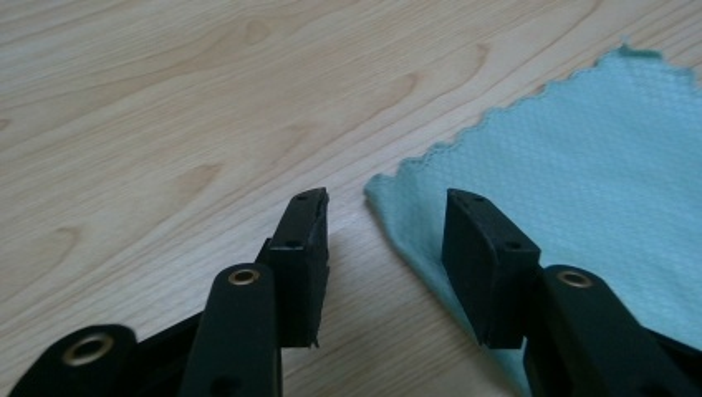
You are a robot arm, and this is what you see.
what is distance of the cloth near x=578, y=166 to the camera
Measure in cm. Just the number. 12.2
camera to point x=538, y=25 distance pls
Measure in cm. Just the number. 15.2
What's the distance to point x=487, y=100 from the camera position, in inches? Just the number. 5.4
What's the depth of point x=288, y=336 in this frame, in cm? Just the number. 7.6
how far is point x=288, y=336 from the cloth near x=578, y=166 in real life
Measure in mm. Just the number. 110
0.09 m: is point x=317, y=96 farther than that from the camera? Yes
